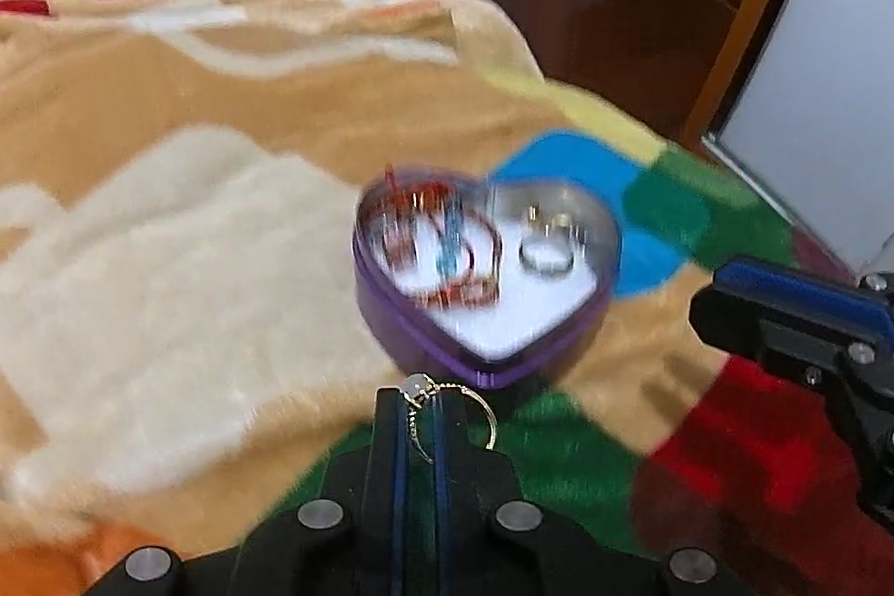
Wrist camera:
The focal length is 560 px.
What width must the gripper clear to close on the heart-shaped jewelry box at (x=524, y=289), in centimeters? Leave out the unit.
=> 9.0
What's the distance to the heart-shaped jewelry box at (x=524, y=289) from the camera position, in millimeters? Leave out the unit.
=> 198
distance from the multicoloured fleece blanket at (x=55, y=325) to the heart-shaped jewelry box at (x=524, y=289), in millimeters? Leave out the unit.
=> 185
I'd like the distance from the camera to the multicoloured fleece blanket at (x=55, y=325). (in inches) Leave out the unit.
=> 7.4
